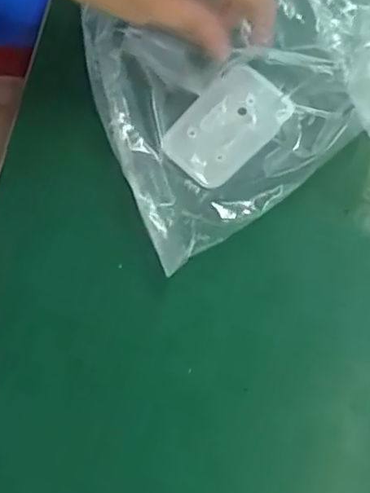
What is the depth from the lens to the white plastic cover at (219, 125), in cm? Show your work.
Edges: (269, 81), (186, 175)
Real size across the line of sight ≈ 6.6 cm
Size in the image = √((269 - 186)² + (175 - 81)²) = 125 px
Focal length ≈ 600 px
Depth = focal length · real size / size in the image = 600 · 6.6 / 125 = 31.7 cm
